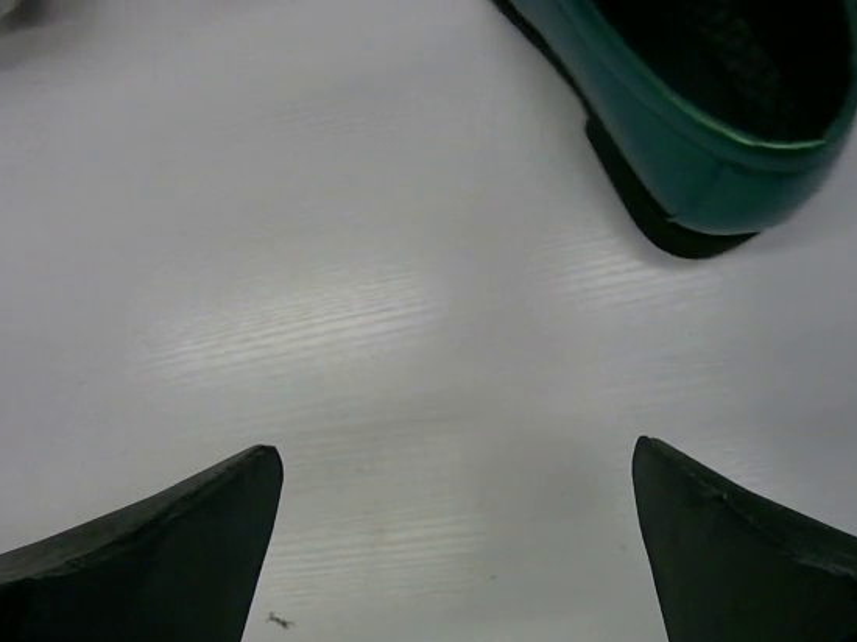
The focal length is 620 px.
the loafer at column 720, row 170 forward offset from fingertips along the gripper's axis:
105 mm
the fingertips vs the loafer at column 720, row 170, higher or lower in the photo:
lower
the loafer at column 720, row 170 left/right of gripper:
right
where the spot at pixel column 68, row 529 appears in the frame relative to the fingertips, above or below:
below
